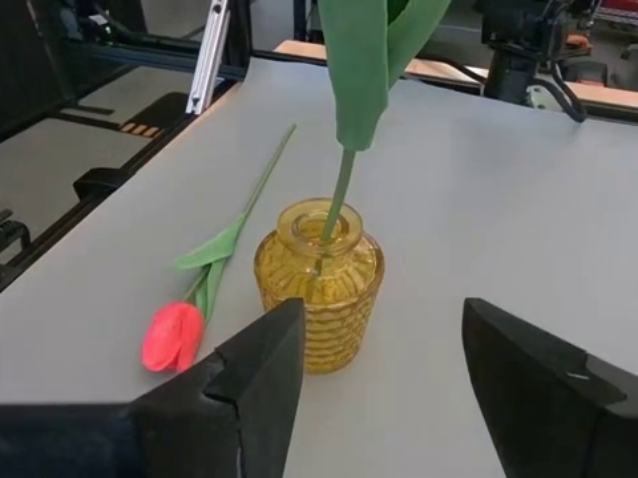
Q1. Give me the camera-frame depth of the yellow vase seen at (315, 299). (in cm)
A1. 22 cm

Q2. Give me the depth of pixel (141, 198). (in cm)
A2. 40 cm

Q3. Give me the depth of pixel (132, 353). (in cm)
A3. 28 cm

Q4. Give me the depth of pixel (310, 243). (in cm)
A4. 22 cm

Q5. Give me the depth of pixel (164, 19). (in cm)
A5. 305 cm

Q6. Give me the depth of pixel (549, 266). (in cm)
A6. 34 cm

